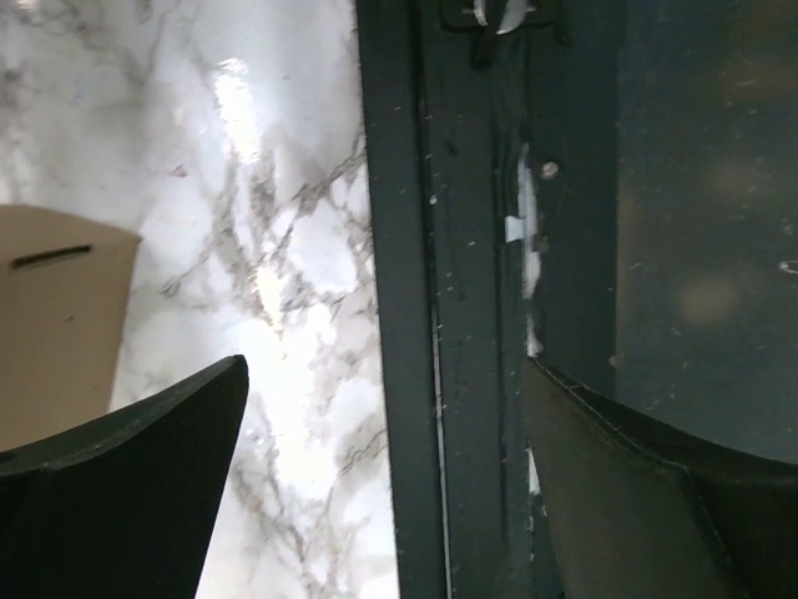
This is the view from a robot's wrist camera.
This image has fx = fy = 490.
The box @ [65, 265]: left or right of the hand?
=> Left
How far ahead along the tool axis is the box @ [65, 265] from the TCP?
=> 0.074 m
